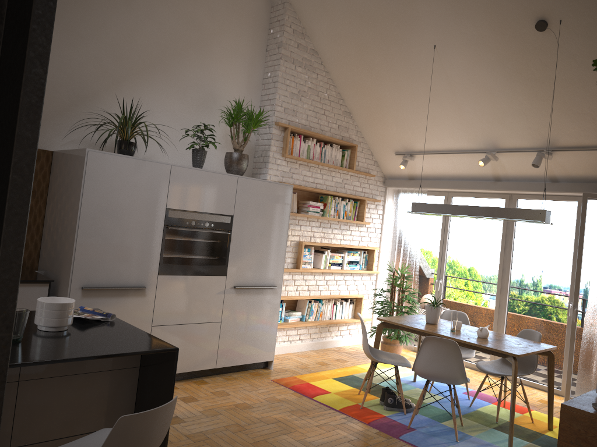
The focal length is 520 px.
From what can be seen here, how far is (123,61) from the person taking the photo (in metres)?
5.07

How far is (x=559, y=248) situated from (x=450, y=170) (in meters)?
1.57

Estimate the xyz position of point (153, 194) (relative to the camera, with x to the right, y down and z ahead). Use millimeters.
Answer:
(-1265, -60, 4493)

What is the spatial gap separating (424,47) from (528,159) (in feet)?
5.68

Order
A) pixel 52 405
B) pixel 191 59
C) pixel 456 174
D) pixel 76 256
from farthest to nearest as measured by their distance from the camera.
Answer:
pixel 456 174 → pixel 191 59 → pixel 76 256 → pixel 52 405

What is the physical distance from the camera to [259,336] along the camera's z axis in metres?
5.39

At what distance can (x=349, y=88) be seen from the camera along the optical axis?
6.62m

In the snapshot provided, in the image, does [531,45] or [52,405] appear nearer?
[52,405]

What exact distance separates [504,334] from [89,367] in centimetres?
382

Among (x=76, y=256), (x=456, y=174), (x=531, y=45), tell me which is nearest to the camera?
(x=76, y=256)

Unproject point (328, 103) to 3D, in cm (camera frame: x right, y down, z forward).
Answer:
(39, -126, 664)

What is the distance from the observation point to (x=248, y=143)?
20.2 feet

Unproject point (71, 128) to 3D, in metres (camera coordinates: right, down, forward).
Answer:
(-2.09, -0.67, 4.76)

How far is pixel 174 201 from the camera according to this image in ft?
15.2

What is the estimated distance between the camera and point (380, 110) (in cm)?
659

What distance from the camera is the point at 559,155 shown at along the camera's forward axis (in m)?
5.53

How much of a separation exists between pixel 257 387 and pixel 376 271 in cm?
300

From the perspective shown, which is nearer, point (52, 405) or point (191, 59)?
point (52, 405)

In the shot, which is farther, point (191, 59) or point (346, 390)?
point (191, 59)

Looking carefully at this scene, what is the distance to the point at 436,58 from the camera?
553cm

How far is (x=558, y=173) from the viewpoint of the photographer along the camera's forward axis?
18.8ft

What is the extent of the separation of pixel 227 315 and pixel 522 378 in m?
3.62

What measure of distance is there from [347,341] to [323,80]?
3.52m
